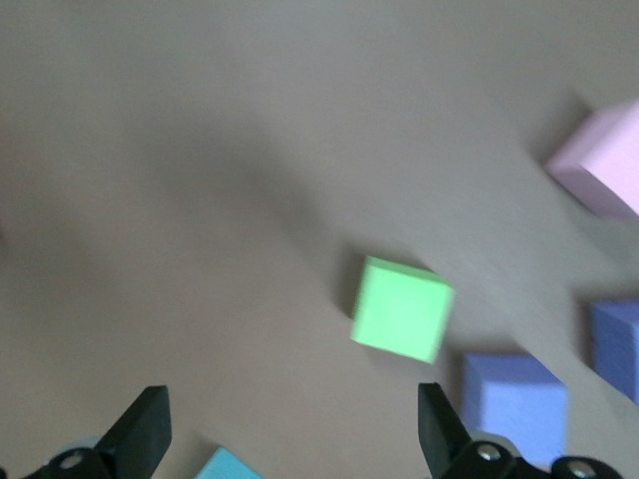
Along the approach direction, how far must the gripper still advance to reach the green block at (403, 302)?
Options: 99.0 cm | 27.3 cm | 14.4 cm | 52.0 cm
14.4 cm
Please give the horizontal and the vertical move that line up the jaws with the purple block at (614, 162).
Options: right: 21.0 cm, up: 9.5 cm | left: 21.0 cm, up: 9.5 cm | left: 21.0 cm, down: 9.5 cm | right: 21.0 cm, down: 9.5 cm
right: 21.0 cm, up: 9.5 cm
What's the sideways correction so the jaws line up with the green block at (403, 302)?
Options: left: 7.1 cm | right: 7.1 cm
right: 7.1 cm
How much does the wrist need to advance for the fingertips to be even with the purple block at (614, 162)?
Options: 7.6 cm | 12.9 cm
12.9 cm
